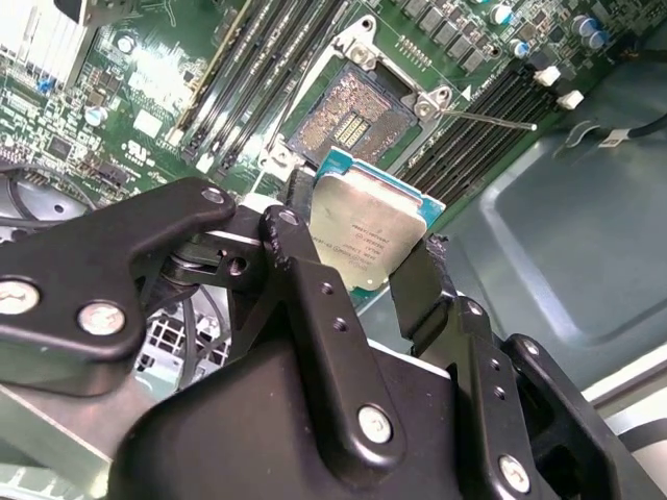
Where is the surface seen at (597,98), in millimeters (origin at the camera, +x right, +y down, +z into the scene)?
(145, -82, 223)

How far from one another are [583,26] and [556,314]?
144 mm

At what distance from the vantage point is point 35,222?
0.814 ft

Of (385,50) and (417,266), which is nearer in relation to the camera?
(417,266)

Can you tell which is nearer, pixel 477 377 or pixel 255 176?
pixel 477 377

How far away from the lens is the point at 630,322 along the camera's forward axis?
0.507 ft

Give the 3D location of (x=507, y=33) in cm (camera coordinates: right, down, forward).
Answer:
(9.0, -11.0, 21.0)

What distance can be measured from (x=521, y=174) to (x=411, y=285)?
15.2 centimetres

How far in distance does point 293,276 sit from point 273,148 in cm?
16.9

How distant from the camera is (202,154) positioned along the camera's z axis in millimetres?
243

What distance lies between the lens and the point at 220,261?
10.5 centimetres

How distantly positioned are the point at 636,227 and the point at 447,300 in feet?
0.362

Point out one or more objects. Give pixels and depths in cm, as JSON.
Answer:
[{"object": "chip", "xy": [370, 230], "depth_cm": 14.4}]

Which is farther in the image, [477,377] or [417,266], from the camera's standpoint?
[417,266]

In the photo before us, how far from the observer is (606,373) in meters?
0.138

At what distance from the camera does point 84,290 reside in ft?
0.207

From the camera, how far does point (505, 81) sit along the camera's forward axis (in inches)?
8.70

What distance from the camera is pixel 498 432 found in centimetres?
7.3
